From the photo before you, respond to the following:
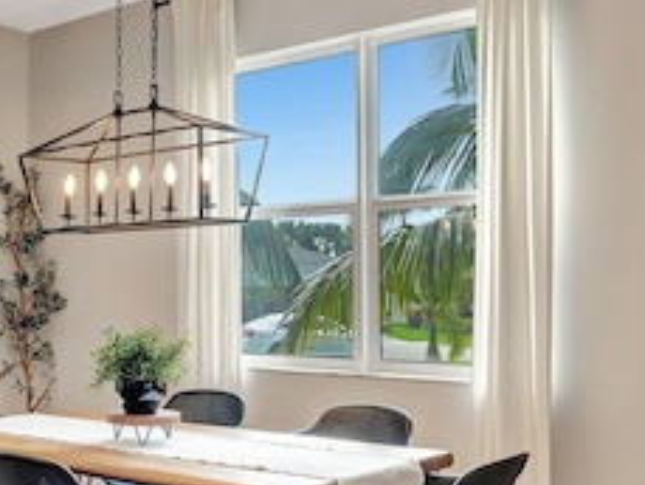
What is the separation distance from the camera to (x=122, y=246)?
541 centimetres

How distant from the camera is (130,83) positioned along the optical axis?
546 centimetres

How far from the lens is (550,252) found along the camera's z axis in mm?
3831

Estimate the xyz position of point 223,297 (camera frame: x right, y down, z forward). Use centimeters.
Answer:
(-50, 28, 483)

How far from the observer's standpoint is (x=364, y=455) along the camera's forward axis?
3.10m

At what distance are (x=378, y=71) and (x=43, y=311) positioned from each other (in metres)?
2.57

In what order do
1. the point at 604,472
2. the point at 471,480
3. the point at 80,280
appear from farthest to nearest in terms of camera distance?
the point at 80,280, the point at 604,472, the point at 471,480

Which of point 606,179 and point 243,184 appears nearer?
point 606,179

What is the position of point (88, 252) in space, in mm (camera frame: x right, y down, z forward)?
(-1381, 61, 5590)

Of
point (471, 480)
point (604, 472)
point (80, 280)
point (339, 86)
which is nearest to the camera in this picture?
point (471, 480)

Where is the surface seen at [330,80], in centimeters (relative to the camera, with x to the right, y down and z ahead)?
(2, -77, 476)

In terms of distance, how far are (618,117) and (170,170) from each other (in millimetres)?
1732

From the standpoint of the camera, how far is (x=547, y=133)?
386 centimetres

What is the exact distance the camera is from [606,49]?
3828mm

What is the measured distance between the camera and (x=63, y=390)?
5.66 m

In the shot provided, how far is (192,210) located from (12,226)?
156 cm

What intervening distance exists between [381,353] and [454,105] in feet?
3.77

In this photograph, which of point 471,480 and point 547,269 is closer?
point 471,480

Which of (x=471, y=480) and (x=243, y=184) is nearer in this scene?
(x=471, y=480)

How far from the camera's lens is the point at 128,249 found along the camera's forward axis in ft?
17.7

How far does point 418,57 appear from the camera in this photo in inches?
177

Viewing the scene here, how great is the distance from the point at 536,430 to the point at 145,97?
114 inches

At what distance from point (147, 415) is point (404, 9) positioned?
214cm
